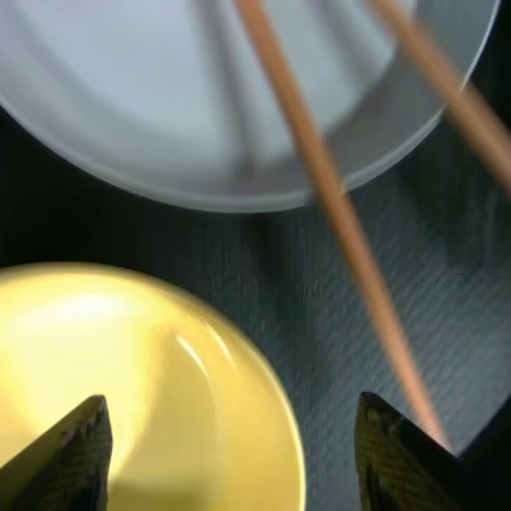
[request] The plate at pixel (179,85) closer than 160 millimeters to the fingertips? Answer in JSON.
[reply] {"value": true}
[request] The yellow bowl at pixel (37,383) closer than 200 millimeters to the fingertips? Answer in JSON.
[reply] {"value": true}
